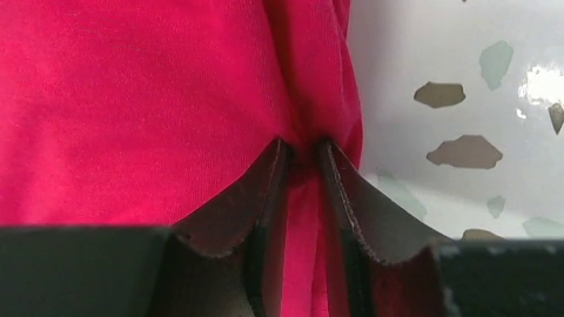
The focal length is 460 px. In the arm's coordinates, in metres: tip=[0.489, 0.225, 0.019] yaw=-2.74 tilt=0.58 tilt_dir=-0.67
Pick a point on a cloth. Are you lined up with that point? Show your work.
Cloth: pixel (98, 15)
Where the gripper would land: (302, 148)
Error right in the image ≈ -0.061 m
Error up in the image ≈ 0.042 m
Image right, in the arm's axes = (cos(yaw), sin(yaw)) = (cos(-2.74), sin(-2.74)) = (-0.920, -0.391)
Image up, in the arm's axes = (-sin(yaw), cos(yaw)) = (0.391, -0.920)
Move = error right * image right + error up * image up = -0.061 * (-0.920, -0.391) + 0.042 * (0.391, -0.920) = (0.073, -0.015) m
Target = tip + move = (0.489, 0.225) + (0.073, -0.015) = (0.562, 0.210) m
Length of the move = sqrt(0.073^2 + (-0.015)^2) = 0.075 m
Lined up (within 0.02 m)? 0.075 >= 0.02, so no
